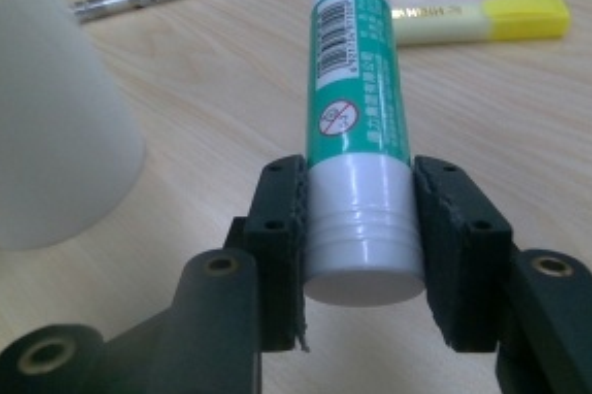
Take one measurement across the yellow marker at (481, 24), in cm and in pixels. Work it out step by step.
True size ~ 2.1 cm
Endpoints: (480, 1), (482, 40)
Size in the image = sqrt((482 - 480)**2 + (40 - 1)**2) = 39 px
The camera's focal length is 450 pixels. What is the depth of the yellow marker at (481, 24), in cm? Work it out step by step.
Distance from the camera = focal length * true size / size in the image = 450 * 2.1 / 39 = 24.2 cm
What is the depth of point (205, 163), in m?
0.204
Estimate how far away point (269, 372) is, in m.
0.147
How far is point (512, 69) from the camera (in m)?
0.224
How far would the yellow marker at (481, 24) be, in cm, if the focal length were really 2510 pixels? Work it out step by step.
Distance from the camera = focal length * true size / size in the image = 2510 * 2.1 / 39 = 135.2 cm
